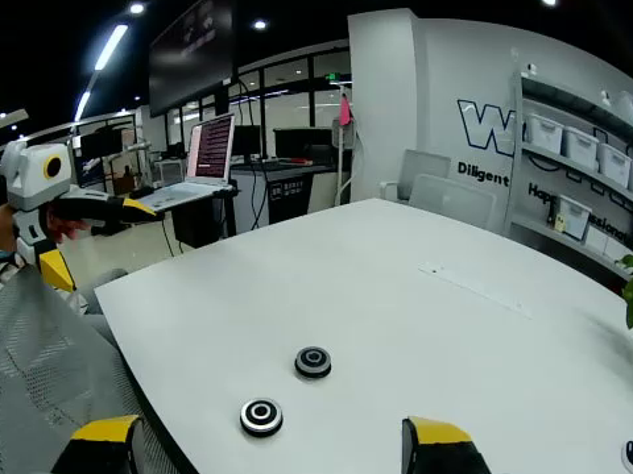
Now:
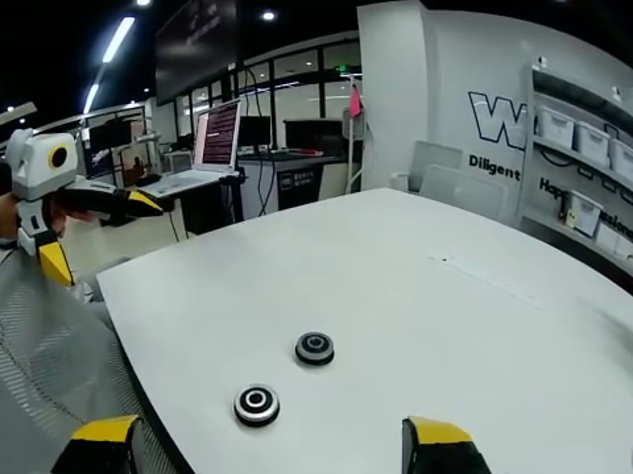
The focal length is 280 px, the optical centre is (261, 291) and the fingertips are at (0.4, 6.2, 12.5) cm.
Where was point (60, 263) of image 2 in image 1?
[61, 270]
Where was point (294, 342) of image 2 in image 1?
[293, 357]
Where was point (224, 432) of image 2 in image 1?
[232, 443]
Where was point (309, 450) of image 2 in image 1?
[312, 459]
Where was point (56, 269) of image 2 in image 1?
[57, 275]
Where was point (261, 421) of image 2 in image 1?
[266, 432]
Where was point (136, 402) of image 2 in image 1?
[140, 412]
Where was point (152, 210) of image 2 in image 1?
[145, 215]
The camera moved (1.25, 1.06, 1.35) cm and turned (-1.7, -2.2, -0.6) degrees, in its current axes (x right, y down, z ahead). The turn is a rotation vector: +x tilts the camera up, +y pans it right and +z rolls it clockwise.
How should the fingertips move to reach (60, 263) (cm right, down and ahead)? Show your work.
In image 1: (61, 270)
Lens distortion: too large to triangulate
Depth by eye ~ 20.7 cm
Right of the camera ~ -18.5 cm
Down from the camera ~ -2.5 cm
Offset = (right, down, depth) - fingertips = (-18.5, -2.5, 20.7) - (0.4, 6.2, 12.5) = (-18.9, -8.7, 8.2) cm
Would the fingertips close on that exact spot? no
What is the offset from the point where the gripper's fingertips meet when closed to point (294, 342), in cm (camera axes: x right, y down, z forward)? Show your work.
In image 1: (293, 357)
Lens distortion: small
Without the rotation = (293, 357) rotated by (1.7, 2.2, 0.6) degrees = (303, 349)
Shift in x = 303 - 294 = 9 px, too small to triangulate
Depth by eye ~ 33.9 cm
Right of the camera ~ 4.0 cm
Down from the camera ~ 6.4 cm
Offset = (right, down, depth) - fingertips = (4.0, 6.4, 33.9) - (0.4, 6.2, 12.5) = (3.6, 0.2, 21.4) cm
Would the fingertips close on that exact spot? no
